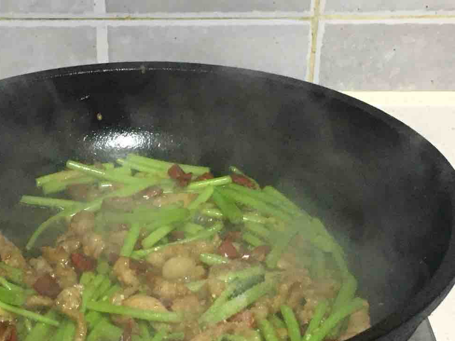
1. What's the range from the camera to the chopped green stem located at (134, 312)? Reply in plain English.
The chopped green stem located at (134, 312) appears at a camera distance of 19.1 inches.
2. What's the depth to the browned meat piece located at (74, 314)? Reply in plain English.
The camera depth at the browned meat piece located at (74, 314) is 19.4 inches.
3. The spot at (433, 207) and the spot at (79, 167): which one is nearer to the camera? Reply in plain English.
In this photo, of the spot at (433, 207) and the spot at (79, 167), the one closer to the camera is the spot at (433, 207).
4. Range to the food in wok? Reply in plain English.
Measured from the camera, the food in wok is 20.4 inches away.
